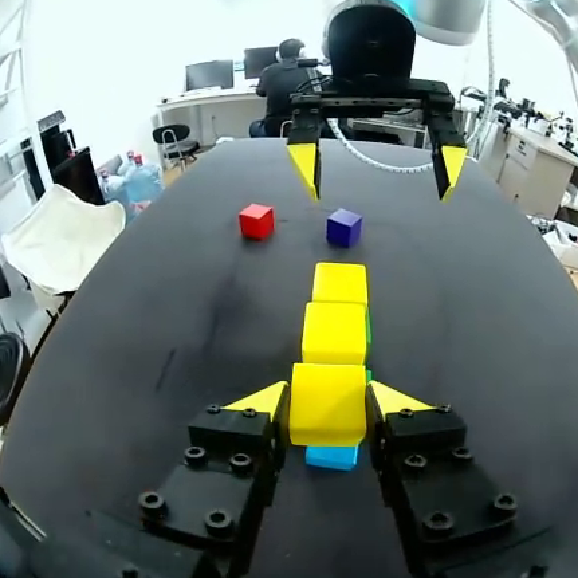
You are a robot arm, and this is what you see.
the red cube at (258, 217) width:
4 cm.
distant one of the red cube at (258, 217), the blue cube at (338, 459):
The red cube.
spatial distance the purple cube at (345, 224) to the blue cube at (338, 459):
24 cm.
